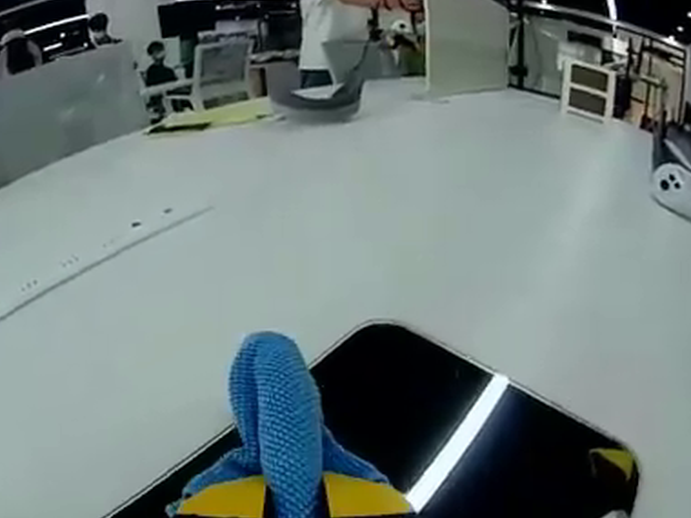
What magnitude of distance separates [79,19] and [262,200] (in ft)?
21.727

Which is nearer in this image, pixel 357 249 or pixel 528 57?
pixel 357 249

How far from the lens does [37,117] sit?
658 mm

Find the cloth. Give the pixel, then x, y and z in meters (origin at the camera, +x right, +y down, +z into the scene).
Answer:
[282,482], at (-0.015, 0.059, 0.089)

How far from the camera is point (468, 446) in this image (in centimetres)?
13.3

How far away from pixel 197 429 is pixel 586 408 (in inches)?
7.15

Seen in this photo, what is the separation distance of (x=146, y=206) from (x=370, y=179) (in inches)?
9.12

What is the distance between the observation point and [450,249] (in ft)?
0.883

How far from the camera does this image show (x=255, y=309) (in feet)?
0.693

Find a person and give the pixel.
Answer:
(328, 0)

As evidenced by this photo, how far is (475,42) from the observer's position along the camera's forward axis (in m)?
1.079

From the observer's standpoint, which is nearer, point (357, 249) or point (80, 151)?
point (357, 249)

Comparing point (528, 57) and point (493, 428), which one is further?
point (528, 57)

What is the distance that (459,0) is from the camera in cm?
93.1

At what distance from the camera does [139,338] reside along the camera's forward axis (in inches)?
7.43

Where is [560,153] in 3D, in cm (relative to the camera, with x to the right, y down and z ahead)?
(35.7, -18.0, 54.5)

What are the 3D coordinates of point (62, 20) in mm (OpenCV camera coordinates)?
(-4116, -3998, 3931)

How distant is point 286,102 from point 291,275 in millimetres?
488

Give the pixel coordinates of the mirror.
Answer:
(446, 446)

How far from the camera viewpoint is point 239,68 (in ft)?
7.942
